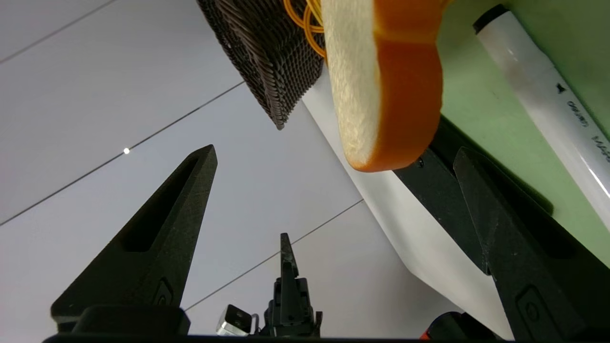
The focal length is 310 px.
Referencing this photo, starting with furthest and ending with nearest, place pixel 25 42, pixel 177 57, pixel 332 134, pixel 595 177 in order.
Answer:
pixel 332 134 → pixel 177 57 → pixel 25 42 → pixel 595 177

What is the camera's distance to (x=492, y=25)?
0.444 ft

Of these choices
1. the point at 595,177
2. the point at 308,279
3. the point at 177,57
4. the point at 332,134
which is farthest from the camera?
the point at 308,279

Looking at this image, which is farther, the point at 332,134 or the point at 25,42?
the point at 332,134

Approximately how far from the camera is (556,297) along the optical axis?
0.213 ft

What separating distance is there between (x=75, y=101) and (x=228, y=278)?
1.567ft

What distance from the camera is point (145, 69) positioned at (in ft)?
1.647

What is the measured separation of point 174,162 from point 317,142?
0.346m

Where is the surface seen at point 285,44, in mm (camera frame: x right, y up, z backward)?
(-19, 114, -273)

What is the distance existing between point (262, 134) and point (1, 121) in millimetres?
461

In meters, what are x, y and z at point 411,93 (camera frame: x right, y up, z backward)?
(0.033, 0.025, -0.097)

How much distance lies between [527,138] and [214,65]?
575 mm

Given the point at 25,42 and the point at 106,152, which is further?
the point at 106,152

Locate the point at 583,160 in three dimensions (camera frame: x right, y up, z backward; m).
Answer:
(0.117, 0.006, -0.130)

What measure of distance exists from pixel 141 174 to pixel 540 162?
763mm

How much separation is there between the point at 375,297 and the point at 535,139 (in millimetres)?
680

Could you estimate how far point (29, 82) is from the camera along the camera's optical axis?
1.302 feet

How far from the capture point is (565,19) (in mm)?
119

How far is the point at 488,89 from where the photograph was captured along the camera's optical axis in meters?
0.177

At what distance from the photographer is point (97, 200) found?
2.333ft

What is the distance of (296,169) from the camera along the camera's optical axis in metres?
0.764

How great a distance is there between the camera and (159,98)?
608 mm

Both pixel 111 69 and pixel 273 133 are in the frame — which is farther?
pixel 273 133
